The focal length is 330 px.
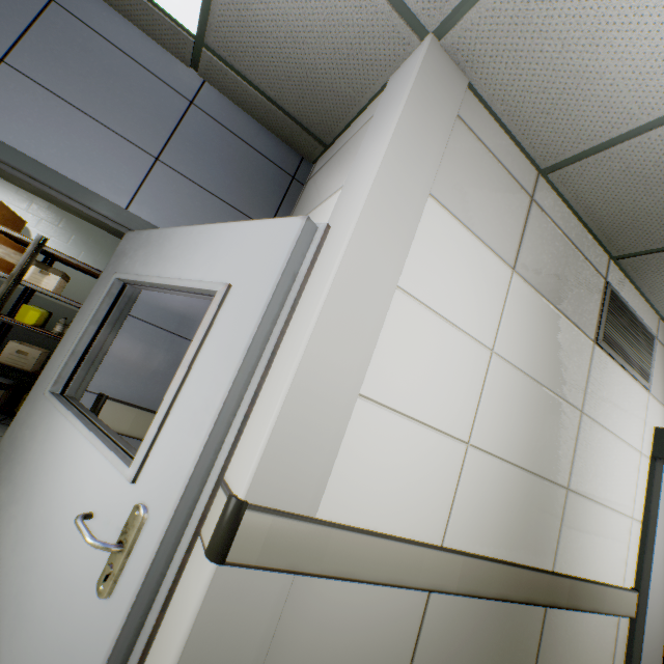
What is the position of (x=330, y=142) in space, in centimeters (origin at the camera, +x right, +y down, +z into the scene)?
(-1, -137, 240)

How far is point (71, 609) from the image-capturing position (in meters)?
0.91

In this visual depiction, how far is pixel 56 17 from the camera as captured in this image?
1902mm

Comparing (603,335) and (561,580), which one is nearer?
(561,580)

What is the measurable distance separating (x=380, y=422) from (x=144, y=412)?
1467 millimetres

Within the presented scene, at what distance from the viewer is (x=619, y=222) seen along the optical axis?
7.03ft

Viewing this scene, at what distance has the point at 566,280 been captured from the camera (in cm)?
216

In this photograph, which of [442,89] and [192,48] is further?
[192,48]

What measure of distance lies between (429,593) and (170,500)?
1.27m

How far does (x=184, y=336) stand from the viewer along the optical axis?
2170mm

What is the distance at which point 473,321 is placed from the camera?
5.56ft

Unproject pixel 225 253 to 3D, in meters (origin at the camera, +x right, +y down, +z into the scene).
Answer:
(-0.40, -0.29, 1.25)

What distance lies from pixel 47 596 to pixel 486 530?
1.78m

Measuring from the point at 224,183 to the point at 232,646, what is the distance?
8.04 ft

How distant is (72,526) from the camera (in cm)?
106

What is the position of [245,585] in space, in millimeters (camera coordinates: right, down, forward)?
(-275, 806, 1055)

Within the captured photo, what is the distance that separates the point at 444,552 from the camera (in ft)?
4.80

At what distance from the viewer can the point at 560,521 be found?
2.02 meters

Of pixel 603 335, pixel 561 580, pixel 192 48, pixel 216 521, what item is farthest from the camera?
pixel 603 335

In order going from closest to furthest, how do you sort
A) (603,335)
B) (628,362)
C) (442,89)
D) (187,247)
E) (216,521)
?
(216,521)
(187,247)
(442,89)
(603,335)
(628,362)

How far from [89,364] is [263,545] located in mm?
1273

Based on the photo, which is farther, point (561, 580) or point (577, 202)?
point (577, 202)

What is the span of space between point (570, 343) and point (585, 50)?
1.55m
